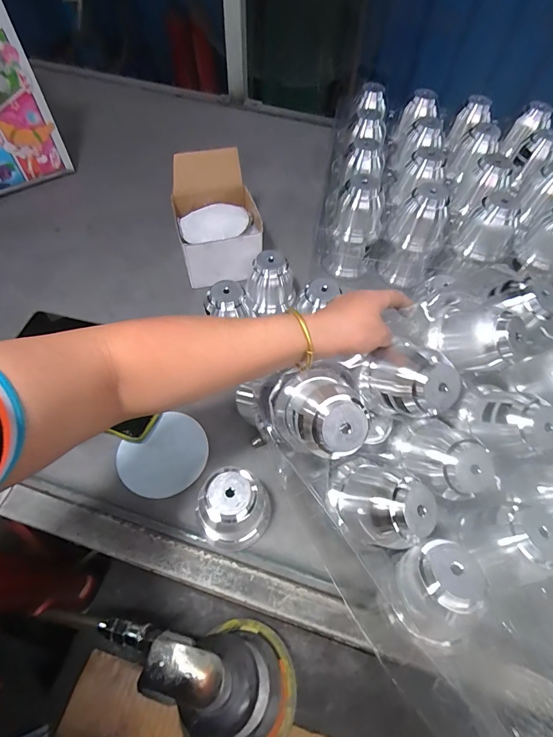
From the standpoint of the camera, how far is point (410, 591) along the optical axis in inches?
13.53

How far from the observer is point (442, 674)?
0.385m

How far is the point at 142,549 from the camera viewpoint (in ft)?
1.453

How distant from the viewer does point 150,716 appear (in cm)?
37.8

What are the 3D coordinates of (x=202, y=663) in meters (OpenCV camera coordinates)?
(-0.064, 0.257, 0.325)

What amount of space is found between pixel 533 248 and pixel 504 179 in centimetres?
13.0

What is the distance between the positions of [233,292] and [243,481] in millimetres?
288

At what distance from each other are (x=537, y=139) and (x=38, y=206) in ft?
3.224

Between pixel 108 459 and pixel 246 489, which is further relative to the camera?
pixel 108 459

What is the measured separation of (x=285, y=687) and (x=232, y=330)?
13.68 inches

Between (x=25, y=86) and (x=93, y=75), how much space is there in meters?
0.659

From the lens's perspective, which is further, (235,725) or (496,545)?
(496,545)

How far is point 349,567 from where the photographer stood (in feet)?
1.490

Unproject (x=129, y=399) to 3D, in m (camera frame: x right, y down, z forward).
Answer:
(-0.121, 0.025, 0.309)

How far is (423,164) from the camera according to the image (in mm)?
632

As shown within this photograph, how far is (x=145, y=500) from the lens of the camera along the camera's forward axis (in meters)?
0.477

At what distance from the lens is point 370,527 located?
14.56 inches

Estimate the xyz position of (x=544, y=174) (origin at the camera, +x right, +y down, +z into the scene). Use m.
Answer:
(0.458, -0.332, 0.638)

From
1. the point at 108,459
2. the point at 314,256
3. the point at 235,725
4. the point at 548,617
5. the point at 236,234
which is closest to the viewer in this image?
the point at 235,725

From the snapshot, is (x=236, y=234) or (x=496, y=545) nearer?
(x=496, y=545)

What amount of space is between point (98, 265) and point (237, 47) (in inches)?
25.13

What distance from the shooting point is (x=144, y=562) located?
43.7 cm

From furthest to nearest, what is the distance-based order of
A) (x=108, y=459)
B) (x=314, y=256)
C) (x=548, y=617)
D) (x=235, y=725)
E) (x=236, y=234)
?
(x=314, y=256) → (x=236, y=234) → (x=108, y=459) → (x=548, y=617) → (x=235, y=725)
